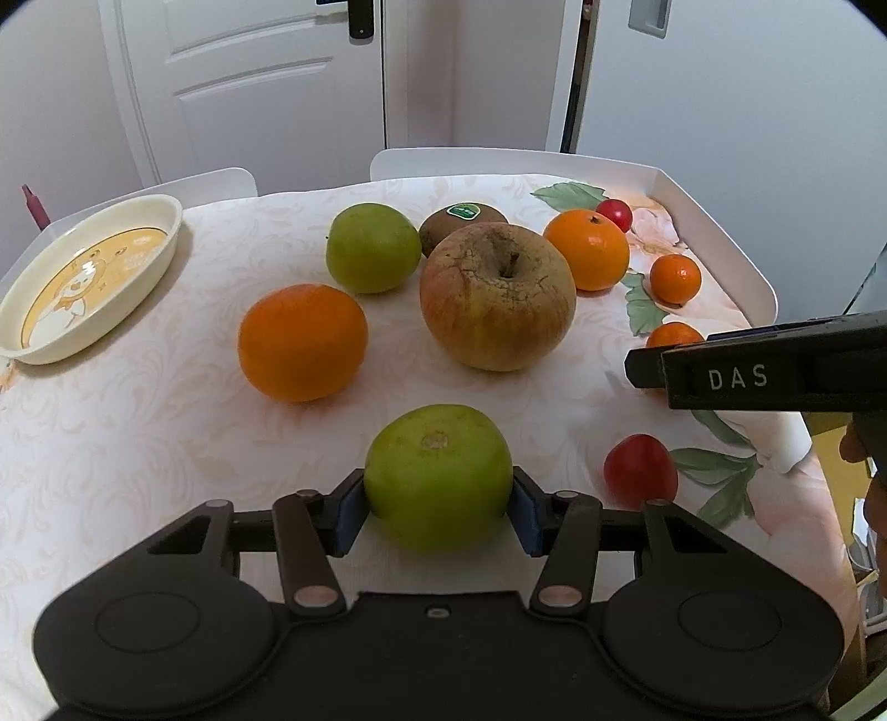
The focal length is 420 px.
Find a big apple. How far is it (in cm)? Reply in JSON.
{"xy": [495, 296], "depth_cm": 16.5}
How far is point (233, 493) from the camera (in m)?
0.162
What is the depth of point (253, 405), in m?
0.191
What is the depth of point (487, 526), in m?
0.124
